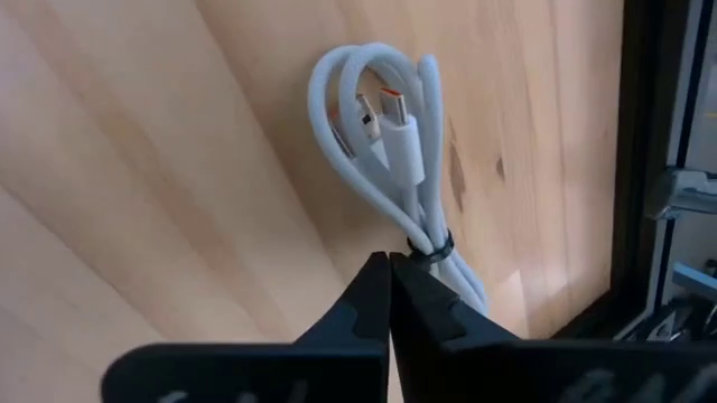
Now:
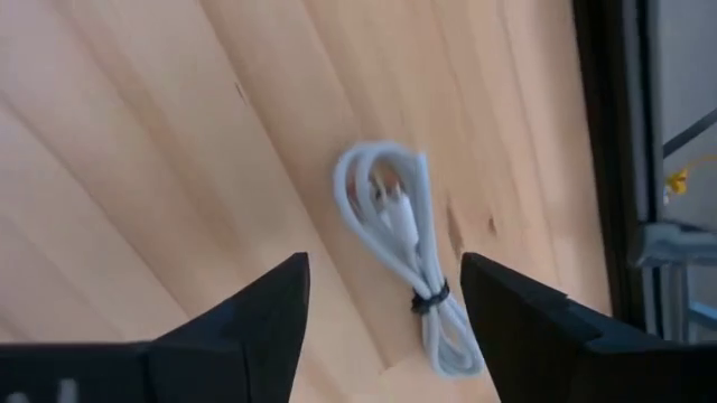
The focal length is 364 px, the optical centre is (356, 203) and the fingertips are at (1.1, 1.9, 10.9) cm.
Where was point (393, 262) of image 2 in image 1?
[388, 209]
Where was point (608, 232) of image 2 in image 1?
[627, 176]
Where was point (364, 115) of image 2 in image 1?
[350, 13]
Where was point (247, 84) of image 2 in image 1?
out of view
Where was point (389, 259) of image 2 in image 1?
[383, 204]
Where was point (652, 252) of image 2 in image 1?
[678, 200]
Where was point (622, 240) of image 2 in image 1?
[640, 186]
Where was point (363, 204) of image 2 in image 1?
[350, 132]
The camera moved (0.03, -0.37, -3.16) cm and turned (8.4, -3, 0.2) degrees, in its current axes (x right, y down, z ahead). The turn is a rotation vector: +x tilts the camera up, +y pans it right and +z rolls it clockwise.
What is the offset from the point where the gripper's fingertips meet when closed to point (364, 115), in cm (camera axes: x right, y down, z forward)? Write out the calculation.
Same point in image 1: (350, 13)
Lens distortion: small
With the camera's turn undone = (350, 13) rotated by (-8.4, 3, -0.2) degrees = (368, 76)
Shift in y = 76 - 115 = -39 px
Pixels from centre = 76 - 203 = -127 px
Depth = (focal length · move down - pixels from centre · move ahead) / shift = (364 · (-0.37) - (-127) · (-3.16)) / (-39) = (-134.68 - 401.32) / (-39) = -536 / (-39) = 13.7 cm
Right of the camera = (x - centre x) · depth / focal length = (364 - 356) · 13.7 / 364 = 0.3 cm
Down from the camera = (y - centre y) · depth / focal length = (115 - 203) · 13.7 / 364 = -3.3 cm
Offset = (right, down, depth) - fingertips = (0.3, -3.3, 13.7) - (1.1, 1.9, 10.9) = (-0.8, -5.2, 2.8) cm
Between the fingers? no
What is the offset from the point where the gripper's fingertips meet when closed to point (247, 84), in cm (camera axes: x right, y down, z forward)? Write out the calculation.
Same point in image 1: out of view, so can't triangulate
Estimated depth ≈ 11.7 cm
Right of the camera = (x - centre x) · depth / focal length = (247 - 356) · 11.7 / 364 = -3.5 cm
Down from the camera = (y - centre y) · depth / focal length = (84 - 203) · 11.7 / 364 = -3.8 cm
Offset = (right, down, depth) - fingertips = (-3.5, -3.8, 11.7) - (1.1, 1.9, 10.9) = (-4.6, -5.7, 0.8) cm
Between the fingers? no
